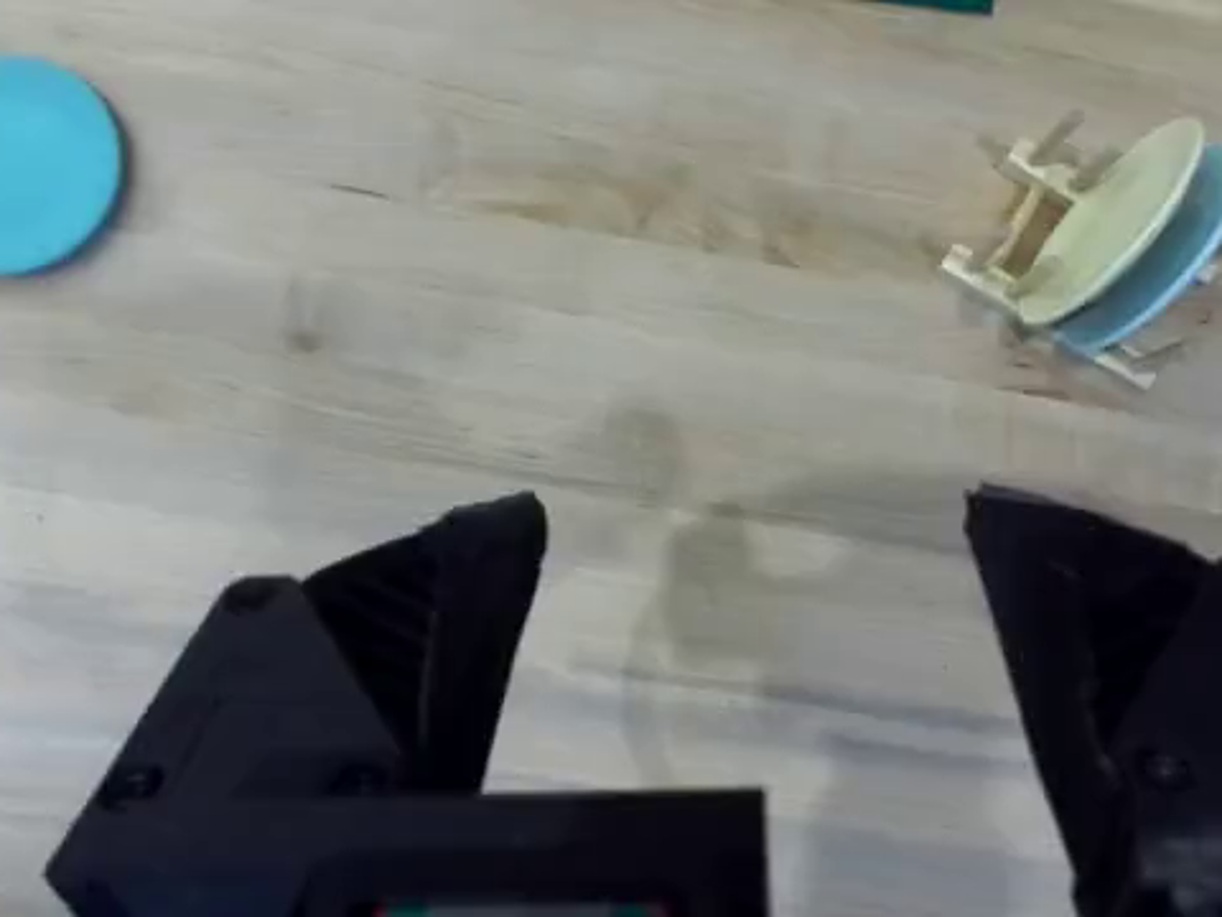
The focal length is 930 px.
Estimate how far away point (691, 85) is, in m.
0.50
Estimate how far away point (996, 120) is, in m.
0.51
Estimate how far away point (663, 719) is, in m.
0.48
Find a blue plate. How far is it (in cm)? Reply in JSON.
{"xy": [21, 141], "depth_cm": 48.1}
